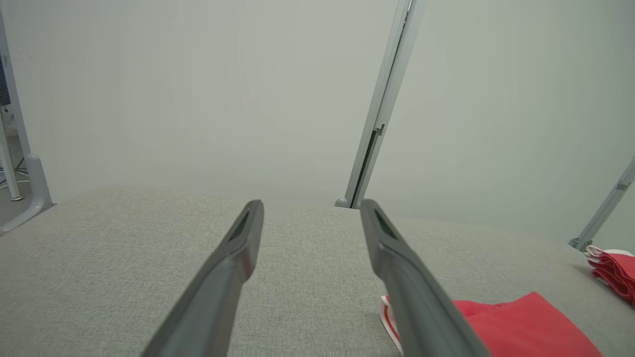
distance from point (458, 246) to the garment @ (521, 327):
19.9 cm
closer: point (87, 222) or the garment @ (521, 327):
the garment @ (521, 327)
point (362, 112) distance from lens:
69.1 cm
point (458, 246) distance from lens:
40.3 cm
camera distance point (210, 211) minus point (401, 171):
-40.7 cm
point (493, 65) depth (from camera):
66.3 cm
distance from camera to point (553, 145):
77.3 cm
